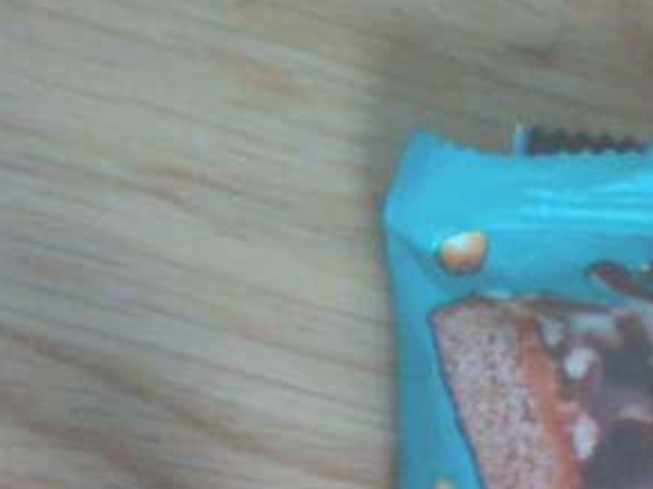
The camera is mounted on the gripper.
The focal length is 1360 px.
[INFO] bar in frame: true
